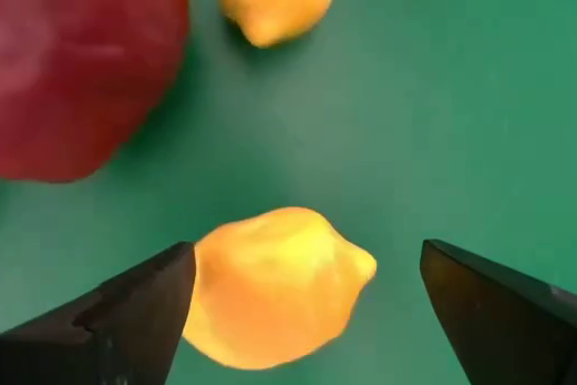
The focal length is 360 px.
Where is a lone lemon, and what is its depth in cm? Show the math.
Position in the image: (272, 285)
Endpoints: (270, 367), (292, 207)
Apparent size = √((292 - 270)² + (367 - 207)²) = 162 px
Actual size ≈ 5.8 cm
Distance = focal length · actual size / apparent size = 360 · 5.8 / 162 = 12.9 cm
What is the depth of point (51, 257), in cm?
15.2
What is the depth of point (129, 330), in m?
0.069
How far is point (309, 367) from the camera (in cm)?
16.3
